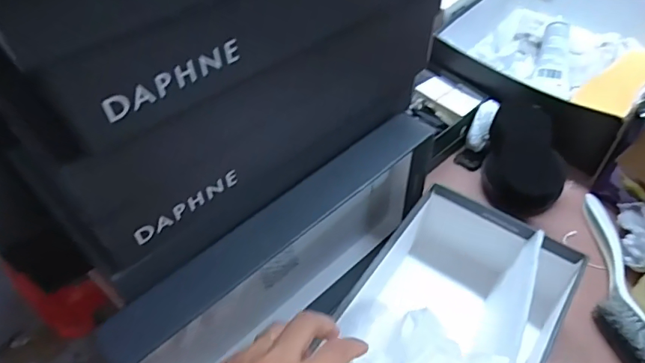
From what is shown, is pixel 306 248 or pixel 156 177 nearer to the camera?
pixel 156 177

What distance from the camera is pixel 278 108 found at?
0.32m

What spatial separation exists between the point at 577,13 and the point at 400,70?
533mm

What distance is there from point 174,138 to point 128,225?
61 millimetres

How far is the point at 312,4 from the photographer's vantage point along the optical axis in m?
0.27

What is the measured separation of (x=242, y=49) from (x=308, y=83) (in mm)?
70

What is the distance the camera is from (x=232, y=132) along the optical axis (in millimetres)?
300

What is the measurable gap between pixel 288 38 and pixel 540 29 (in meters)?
0.65

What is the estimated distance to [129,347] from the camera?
0.31 m

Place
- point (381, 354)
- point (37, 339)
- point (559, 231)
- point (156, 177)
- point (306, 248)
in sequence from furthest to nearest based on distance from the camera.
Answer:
point (37, 339), point (559, 231), point (306, 248), point (381, 354), point (156, 177)

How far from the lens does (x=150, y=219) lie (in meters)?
0.30

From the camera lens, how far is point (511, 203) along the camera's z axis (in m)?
0.52

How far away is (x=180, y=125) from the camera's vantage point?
0.869 ft

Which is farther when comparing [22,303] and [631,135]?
[22,303]

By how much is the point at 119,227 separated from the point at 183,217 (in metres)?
0.04

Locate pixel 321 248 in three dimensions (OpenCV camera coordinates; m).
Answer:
(-0.001, 0.067, 0.481)

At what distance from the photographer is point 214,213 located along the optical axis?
0.34 m

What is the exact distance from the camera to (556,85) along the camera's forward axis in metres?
0.67

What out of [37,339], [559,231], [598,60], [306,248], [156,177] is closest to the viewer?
[156,177]

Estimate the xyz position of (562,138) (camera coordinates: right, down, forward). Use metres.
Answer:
(0.317, -0.056, 0.619)

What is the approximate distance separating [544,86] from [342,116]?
1.382 ft

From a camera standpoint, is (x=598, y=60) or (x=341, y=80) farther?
(x=598, y=60)

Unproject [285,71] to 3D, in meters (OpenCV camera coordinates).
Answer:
(-0.022, -0.068, 0.298)
